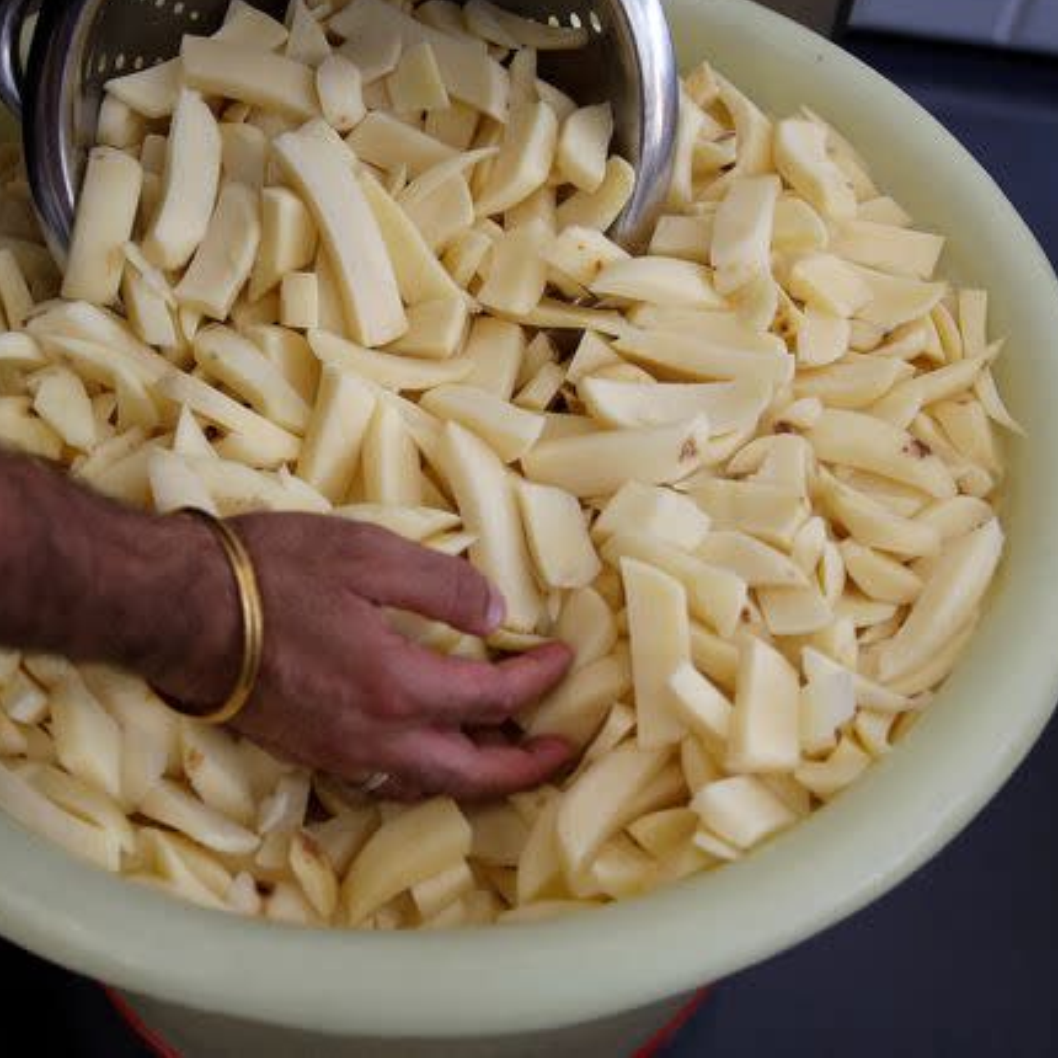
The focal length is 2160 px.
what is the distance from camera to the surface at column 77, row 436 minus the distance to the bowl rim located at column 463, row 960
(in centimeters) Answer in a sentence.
It's 12.9 cm farther away.
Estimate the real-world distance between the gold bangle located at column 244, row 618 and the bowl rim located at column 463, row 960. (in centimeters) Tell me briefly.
About 15.0 cm, straight-line.
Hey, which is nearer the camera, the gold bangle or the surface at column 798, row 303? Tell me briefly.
The gold bangle, by the look of it.
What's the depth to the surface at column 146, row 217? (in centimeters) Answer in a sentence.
That's 98.0 cm.
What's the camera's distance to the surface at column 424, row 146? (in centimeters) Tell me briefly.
Maybe 98.7 cm.
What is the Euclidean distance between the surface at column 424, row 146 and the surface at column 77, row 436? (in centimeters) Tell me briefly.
Around 21.1 cm, point to point.
